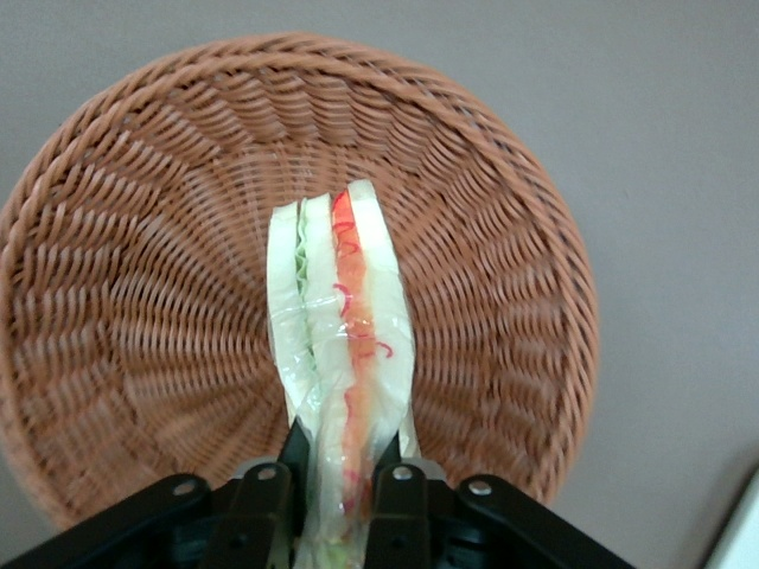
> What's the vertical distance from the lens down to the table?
Roughly 27 cm
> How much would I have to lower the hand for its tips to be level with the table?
Roughly 11 cm
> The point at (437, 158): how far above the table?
Roughly 3 cm
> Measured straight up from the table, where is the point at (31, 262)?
Roughly 5 cm
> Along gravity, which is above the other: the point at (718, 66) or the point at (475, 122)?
The point at (475, 122)
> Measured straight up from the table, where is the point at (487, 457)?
Roughly 3 cm
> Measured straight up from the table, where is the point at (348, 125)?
Roughly 3 cm
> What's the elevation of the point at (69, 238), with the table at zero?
Roughly 4 cm
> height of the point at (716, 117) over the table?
Roughly 0 cm
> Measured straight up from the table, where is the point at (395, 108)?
Roughly 5 cm
